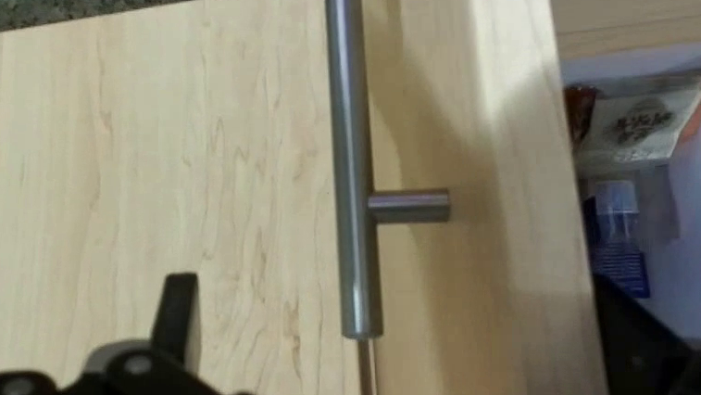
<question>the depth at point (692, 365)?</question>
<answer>I'd say 12.6 cm.</answer>
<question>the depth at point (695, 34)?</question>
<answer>I'd say 42.7 cm.</answer>
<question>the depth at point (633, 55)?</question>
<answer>I'd say 43.2 cm.</answer>
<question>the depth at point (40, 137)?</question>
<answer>I'd say 44.6 cm.</answer>
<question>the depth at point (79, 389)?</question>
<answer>I'd say 10.9 cm.</answer>
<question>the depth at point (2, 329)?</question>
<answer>I'd say 40.6 cm.</answer>
